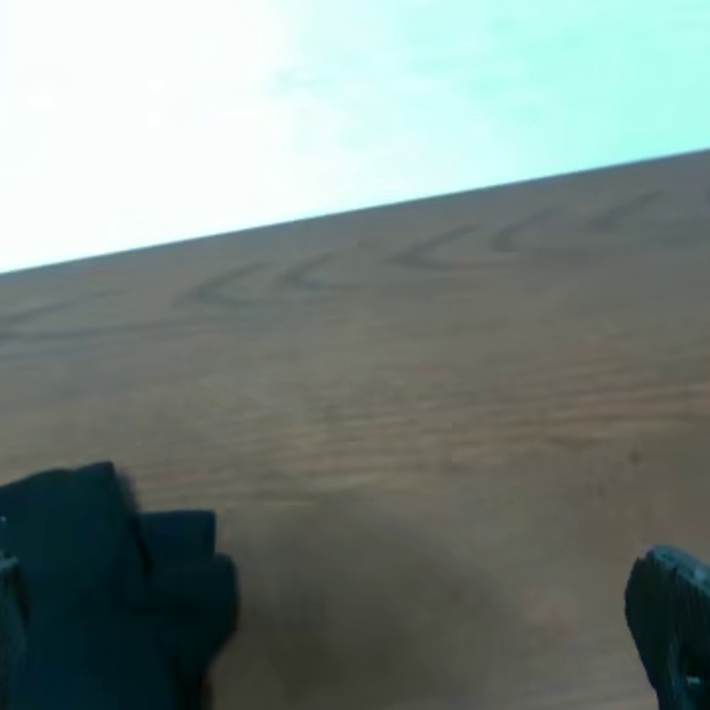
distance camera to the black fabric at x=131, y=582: 0.357 metres.
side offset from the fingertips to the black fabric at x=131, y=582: Left 0.111 metres.
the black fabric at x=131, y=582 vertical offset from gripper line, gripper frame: Down 0.199 metres.
